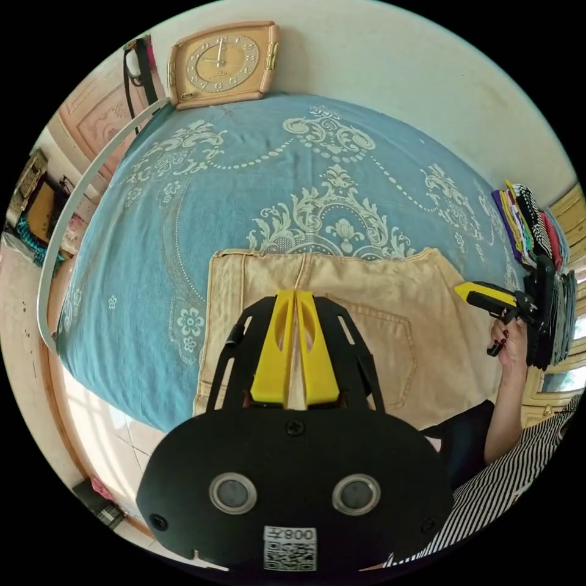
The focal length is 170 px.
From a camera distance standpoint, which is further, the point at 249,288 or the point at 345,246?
the point at 345,246

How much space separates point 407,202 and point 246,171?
42.0cm

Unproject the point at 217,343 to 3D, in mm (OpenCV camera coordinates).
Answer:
(-121, 68, 242)

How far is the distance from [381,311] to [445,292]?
0.683ft

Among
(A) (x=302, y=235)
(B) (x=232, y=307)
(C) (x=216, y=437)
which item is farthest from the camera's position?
(A) (x=302, y=235)

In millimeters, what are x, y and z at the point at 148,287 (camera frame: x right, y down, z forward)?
(-289, -22, 262)

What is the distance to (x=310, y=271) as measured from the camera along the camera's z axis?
26.6cm

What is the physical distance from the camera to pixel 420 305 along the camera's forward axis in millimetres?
295

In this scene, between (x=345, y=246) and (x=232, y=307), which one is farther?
(x=345, y=246)

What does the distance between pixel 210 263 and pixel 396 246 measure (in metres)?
0.37

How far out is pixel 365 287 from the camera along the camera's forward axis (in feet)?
0.90

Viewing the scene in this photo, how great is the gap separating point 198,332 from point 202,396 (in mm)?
108

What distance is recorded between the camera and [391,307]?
0.913 ft

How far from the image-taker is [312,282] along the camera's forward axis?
27.0cm

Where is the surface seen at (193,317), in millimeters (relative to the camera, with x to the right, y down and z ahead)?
(-175, 31, 262)

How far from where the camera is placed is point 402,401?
9.96 inches

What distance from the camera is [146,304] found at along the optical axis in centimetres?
25.6

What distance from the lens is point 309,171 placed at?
343mm

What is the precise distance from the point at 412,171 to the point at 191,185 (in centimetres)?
65.7

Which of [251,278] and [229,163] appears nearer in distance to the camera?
[251,278]

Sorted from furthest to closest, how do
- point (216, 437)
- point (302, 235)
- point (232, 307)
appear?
1. point (302, 235)
2. point (232, 307)
3. point (216, 437)

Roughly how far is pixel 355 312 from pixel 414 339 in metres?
0.14

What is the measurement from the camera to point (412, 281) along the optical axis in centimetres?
29.3
